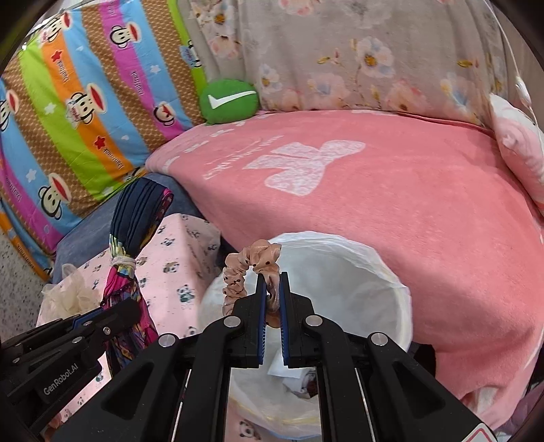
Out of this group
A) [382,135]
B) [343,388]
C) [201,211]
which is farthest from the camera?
[201,211]

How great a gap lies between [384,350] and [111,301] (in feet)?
0.539

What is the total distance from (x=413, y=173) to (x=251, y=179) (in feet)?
1.090

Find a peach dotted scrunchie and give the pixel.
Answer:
(251, 268)

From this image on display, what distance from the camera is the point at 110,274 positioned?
0.119 m

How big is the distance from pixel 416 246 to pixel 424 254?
0.053 feet

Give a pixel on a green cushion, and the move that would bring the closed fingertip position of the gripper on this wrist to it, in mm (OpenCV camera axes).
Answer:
(227, 101), offset (-259, -758, 895)

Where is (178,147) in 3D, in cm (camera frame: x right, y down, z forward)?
(-46.7, -40.1, 90.7)

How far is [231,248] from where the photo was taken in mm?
654

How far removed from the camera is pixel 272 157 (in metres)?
0.508

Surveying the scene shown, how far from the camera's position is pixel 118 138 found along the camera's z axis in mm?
764

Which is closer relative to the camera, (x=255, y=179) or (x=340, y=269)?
(x=340, y=269)

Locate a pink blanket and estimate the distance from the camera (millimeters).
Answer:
(408,190), 303 millimeters

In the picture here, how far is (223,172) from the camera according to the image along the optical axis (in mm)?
505

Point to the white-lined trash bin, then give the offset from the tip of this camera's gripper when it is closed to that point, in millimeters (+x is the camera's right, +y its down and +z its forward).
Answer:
(390, 282), offset (140, 28, 90)

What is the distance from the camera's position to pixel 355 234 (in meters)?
0.270

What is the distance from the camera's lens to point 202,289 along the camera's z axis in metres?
0.331

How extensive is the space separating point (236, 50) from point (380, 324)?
1319 mm

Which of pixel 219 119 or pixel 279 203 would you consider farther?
pixel 219 119

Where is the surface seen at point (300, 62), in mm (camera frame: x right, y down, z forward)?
(121, -745, 725)

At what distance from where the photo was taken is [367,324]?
0.954ft
